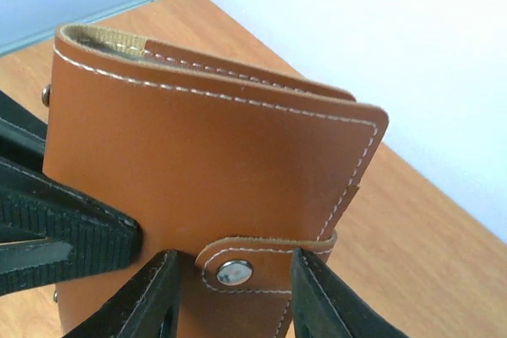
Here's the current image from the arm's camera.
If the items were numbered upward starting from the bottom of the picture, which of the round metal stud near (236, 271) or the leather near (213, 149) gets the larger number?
the leather
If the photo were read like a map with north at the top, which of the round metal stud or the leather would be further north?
the leather
